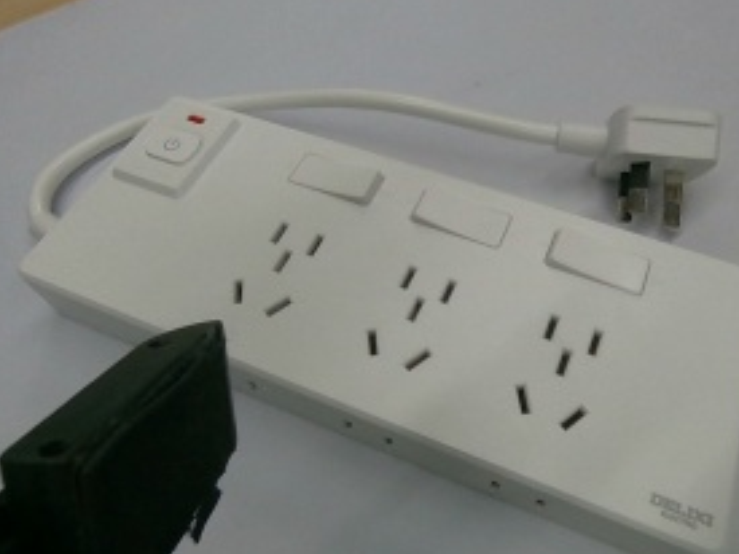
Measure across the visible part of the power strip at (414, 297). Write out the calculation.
Real size ~ 8.7 cm
Opposite edges: (358, 438), (461, 181)
Size in the image = sqrt((461 - 358)**2 + (438 - 181)**2) = 277 px
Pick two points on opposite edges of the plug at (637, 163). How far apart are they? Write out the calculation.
Real size ~ 3.6 cm
Opposite edges: (598, 159), (702, 172)
Size in the image = sqrt((702 - 598)**2 + (172 - 159)**2) = 105 px
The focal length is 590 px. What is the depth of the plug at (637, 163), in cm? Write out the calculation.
Depth = focal length * real size / size in the image = 590 * 3.6 / 105 = 20.2 cm
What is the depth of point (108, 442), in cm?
6.3
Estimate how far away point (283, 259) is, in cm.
17.8
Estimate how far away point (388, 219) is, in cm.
18.4
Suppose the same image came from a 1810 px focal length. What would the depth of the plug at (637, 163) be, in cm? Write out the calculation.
Depth = focal length * real size / size in the image = 1810 * 3.6 / 105 = 62.1 cm
